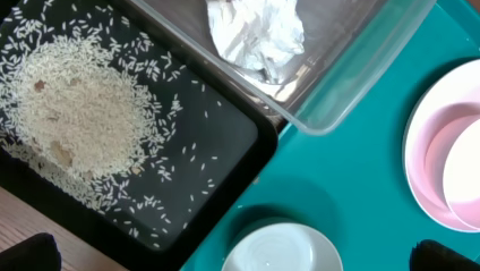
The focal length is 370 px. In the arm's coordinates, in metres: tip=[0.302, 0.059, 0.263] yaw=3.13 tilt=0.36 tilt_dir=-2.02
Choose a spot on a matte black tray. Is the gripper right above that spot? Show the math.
Matte black tray: at (219, 130)
Where the gripper would land: (191, 123)
Offset right in the picture ≈ 0.026 m
Offset up in the picture ≈ -0.007 m
Picture right, in the arm's axes = (cos(yaw), sin(yaw)) = (cos(3.13), sin(3.13)) = (-1.000, 0.012)
Picture up, in the arm's axes = (-sin(yaw), cos(yaw)) = (-0.012, -1.000)
Move = offset right × picture right + offset up × picture up = 0.026 × (-1.000, 0.012) + (-0.007) × (-0.012, -1.000) = (-0.026, 0.007) m
Goal = tip + move = (0.302, 0.059) + (-0.026, 0.007) = (0.276, 0.066) m
Distance to move = √((-0.026)² + 0.007²) = 0.027 m
Lined up (within 0.02 m)? 0.027 ≥ 0.02, so no
